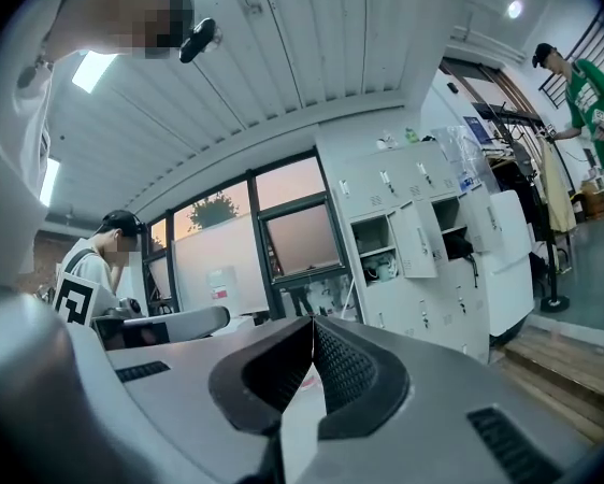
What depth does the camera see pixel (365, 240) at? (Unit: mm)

1334

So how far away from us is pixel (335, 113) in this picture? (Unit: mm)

1504

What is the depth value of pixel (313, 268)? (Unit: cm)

184.9

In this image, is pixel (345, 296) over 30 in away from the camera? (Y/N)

Y.

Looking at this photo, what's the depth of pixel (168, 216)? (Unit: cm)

232.8

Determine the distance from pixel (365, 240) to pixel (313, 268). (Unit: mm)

736

